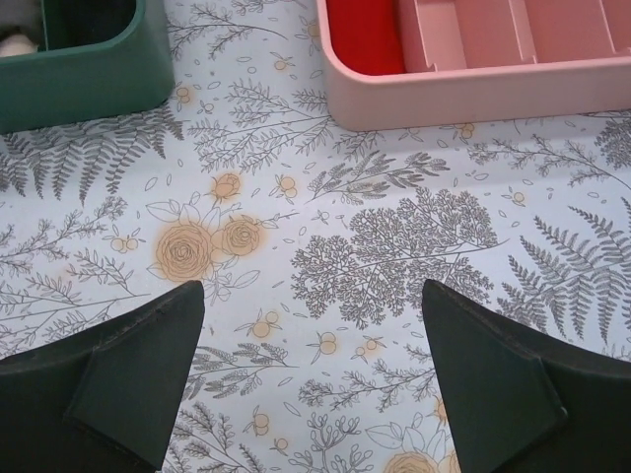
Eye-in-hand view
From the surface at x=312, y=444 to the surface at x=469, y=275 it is 6.3 inches.
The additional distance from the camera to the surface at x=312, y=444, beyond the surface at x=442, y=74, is 1.6 inches.
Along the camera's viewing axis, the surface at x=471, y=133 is 11.7 inches out.
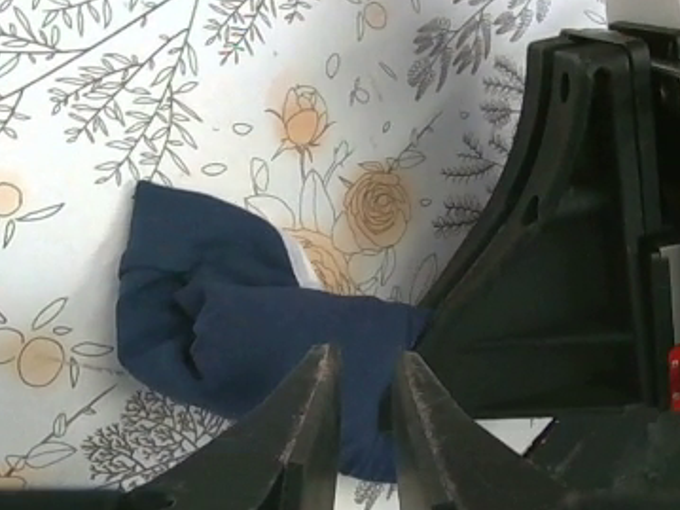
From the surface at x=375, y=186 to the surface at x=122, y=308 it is 3.7 inches.
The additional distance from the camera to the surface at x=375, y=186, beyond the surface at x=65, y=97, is 2.0 inches.
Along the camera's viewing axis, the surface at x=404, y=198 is 10.1 inches out.
